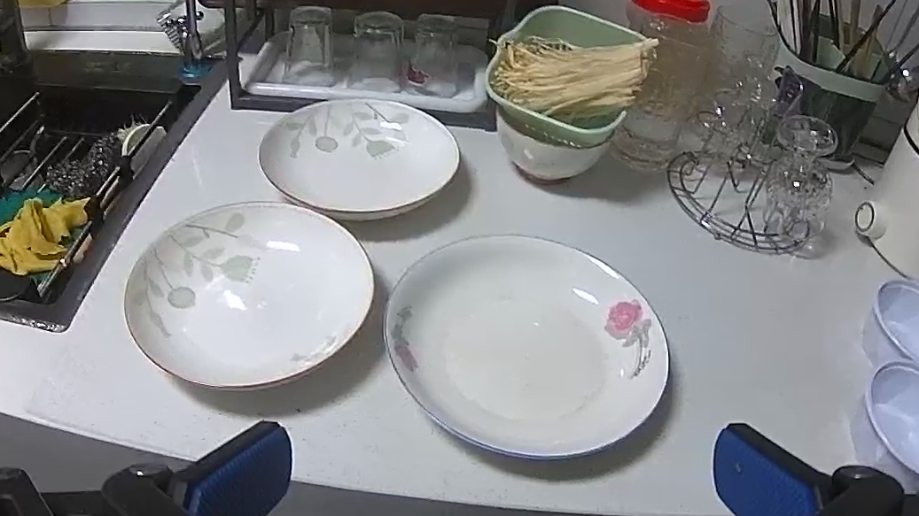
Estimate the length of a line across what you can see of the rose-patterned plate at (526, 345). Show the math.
True span ≈ 20.2 cm
Edges: (391, 297), (662, 399)
Span in pixels = √((662 − 391)² + (399 − 297)²) = 290 px
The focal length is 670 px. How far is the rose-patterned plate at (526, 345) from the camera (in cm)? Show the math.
Distance = focal length × true span ÷ span in pixels = 670 × 20.2 ÷ 290 = 46.7 cm
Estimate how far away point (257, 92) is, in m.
0.667
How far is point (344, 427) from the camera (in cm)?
41.8
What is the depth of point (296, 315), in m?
0.474
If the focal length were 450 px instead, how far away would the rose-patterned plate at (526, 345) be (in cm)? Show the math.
Distance = focal length × true span ÷ span in pixels = 450 × 20.2 ÷ 290 = 31.3 cm
